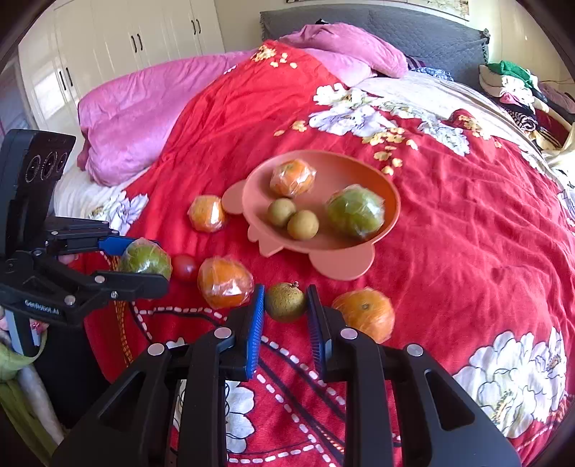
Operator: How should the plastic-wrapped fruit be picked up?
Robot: Gently, around its middle, without squeezing hard.
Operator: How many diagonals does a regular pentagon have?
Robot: A regular pentagon has five diagonals.
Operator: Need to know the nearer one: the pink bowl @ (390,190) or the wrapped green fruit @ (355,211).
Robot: The nearer one is the wrapped green fruit.
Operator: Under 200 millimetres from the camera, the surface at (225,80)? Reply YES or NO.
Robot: NO
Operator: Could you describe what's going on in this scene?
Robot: A black gripper is reaching over a bed covered in a red floral spread, with a small brownish fruit between its fingers. Several plastic-wrapped fruits lie around a pink animal-shaped dish that holds more fruit. Pink bedding, a grey headboard, folded clothes and white cupboards are visible behind.
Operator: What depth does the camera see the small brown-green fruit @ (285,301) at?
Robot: Depth: 109 millimetres.
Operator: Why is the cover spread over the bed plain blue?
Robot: It's red with a floral pattern.
